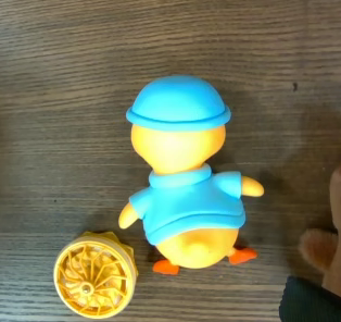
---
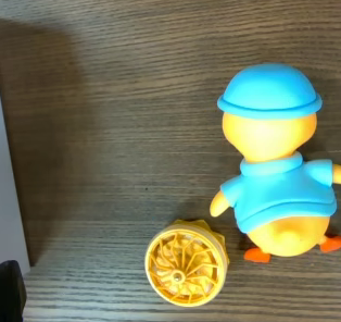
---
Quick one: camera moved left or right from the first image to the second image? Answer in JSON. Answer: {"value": "left"}
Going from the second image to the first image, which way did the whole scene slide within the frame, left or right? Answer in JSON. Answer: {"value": "left"}
